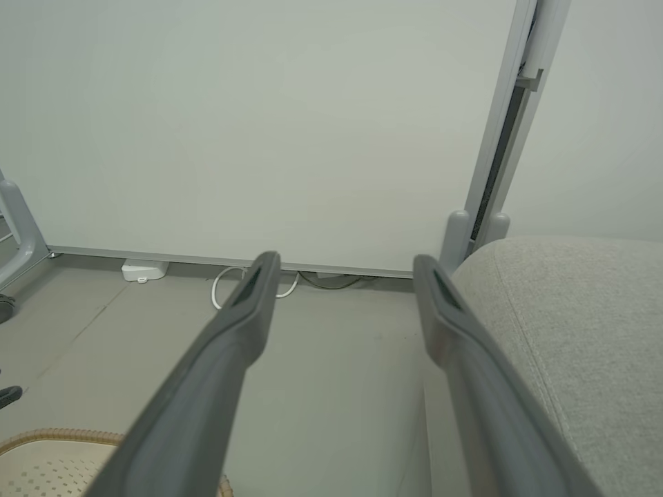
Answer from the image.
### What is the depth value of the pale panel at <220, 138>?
Roughly 0.622 meters

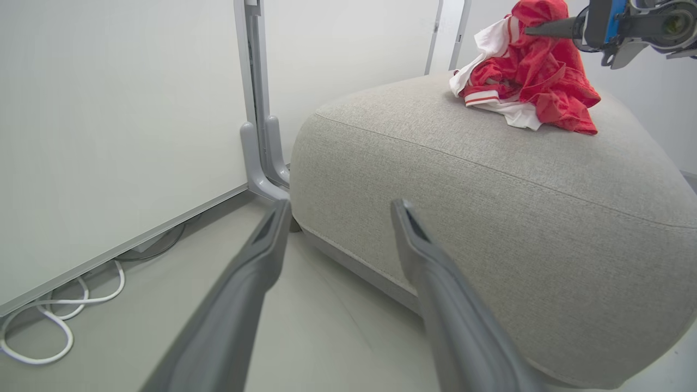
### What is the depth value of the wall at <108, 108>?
Roughly 0.411 meters

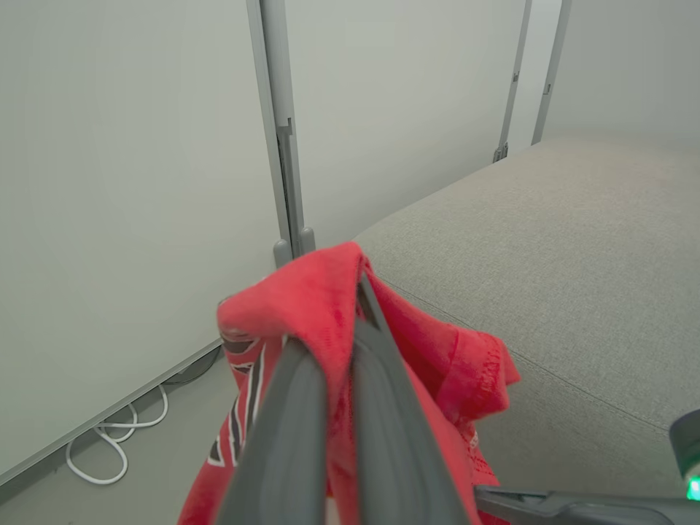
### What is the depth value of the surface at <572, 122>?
Roughly 1.234 meters

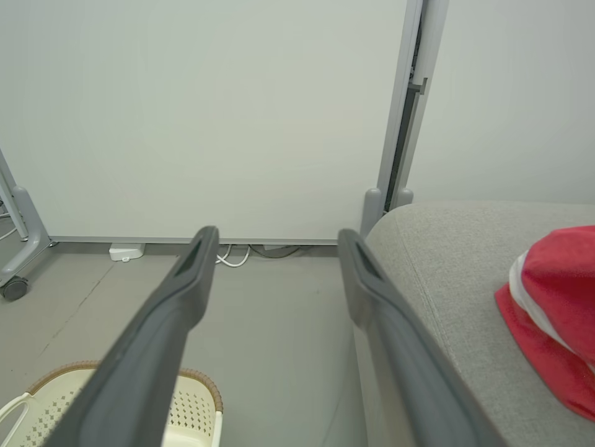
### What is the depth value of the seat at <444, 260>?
Roughly 0.368 meters

